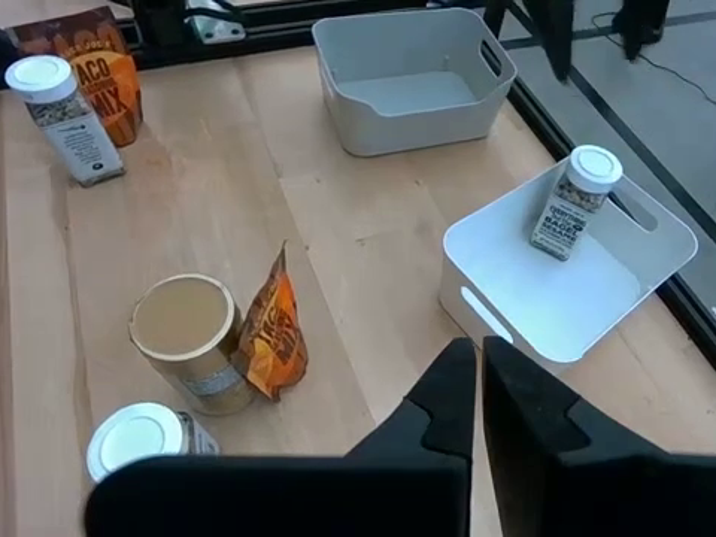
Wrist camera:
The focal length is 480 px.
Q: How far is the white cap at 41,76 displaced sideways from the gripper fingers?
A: left: 31.7 cm
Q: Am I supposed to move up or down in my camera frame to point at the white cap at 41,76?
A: up
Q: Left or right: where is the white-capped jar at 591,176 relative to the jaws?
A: right
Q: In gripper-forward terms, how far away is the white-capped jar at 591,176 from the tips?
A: 29.6 cm
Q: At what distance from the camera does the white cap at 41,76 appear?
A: 37.6 cm
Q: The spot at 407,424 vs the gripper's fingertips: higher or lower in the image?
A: lower
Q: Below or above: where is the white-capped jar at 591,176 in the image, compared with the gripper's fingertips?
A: above
